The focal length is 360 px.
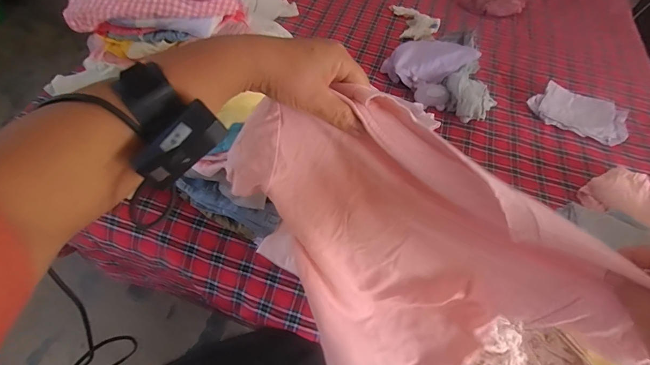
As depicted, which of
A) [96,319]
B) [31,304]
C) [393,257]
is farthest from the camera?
[96,319]

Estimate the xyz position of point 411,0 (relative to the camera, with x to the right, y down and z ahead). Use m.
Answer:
(0.293, -0.628, 1.298)

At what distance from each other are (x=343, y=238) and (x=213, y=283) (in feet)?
1.00

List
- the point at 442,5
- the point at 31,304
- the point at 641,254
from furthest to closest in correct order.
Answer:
the point at 442,5
the point at 31,304
the point at 641,254

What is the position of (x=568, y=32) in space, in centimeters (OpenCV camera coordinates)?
(77.2, -48.0, 124.8)

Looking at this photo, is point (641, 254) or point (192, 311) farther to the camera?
point (192, 311)

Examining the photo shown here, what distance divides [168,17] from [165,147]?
558 mm

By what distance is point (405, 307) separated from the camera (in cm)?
45.4

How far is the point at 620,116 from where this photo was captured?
0.96 meters

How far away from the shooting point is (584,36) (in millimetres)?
1243

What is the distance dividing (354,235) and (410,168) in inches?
3.93

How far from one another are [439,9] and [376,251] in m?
1.14

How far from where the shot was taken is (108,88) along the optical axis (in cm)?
25.4

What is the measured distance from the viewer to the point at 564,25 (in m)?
1.28

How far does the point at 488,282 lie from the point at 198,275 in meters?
0.44

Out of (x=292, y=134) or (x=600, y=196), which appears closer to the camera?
(x=292, y=134)

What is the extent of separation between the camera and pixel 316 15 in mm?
1151

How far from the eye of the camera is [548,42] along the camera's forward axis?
1193mm

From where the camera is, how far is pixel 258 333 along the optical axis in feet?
1.76

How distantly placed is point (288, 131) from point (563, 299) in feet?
0.92

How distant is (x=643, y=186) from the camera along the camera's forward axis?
29.34 inches

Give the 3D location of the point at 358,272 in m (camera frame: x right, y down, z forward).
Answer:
(0.037, 0.104, 0.424)

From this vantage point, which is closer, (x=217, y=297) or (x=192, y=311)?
(x=217, y=297)
